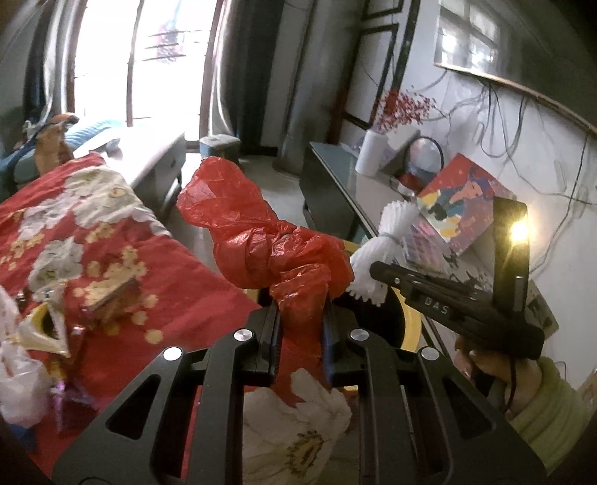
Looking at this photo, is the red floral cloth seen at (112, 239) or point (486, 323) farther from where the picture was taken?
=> The red floral cloth seen at (112, 239)
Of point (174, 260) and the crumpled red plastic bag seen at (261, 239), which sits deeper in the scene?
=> Point (174, 260)
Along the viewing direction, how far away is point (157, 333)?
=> 16.4 centimeters
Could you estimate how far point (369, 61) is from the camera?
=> 120.5 centimeters
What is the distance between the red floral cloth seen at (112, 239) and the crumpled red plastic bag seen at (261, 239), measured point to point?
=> 24.4 centimeters
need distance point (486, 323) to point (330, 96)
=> 177.2 centimeters
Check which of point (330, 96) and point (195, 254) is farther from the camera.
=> Point (330, 96)
